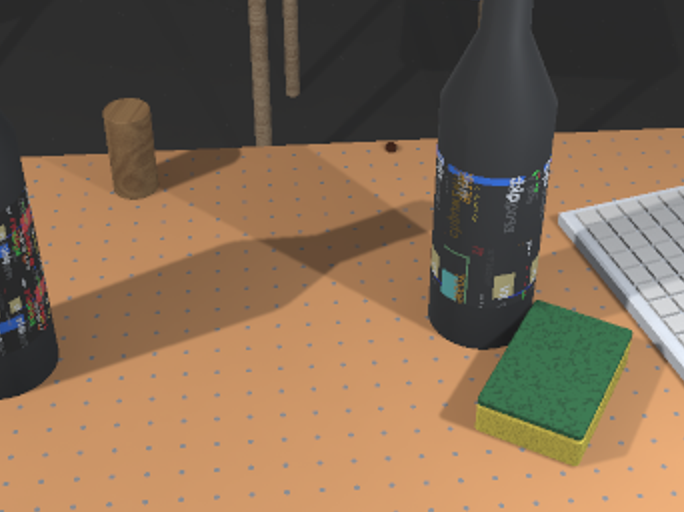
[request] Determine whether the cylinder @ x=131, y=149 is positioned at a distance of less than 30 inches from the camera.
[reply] No
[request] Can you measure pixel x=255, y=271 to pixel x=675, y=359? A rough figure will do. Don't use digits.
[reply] Thirteen inches
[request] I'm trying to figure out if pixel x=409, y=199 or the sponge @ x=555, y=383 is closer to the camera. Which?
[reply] The sponge @ x=555, y=383
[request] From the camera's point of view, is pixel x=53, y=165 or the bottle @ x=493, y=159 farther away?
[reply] Pixel x=53, y=165
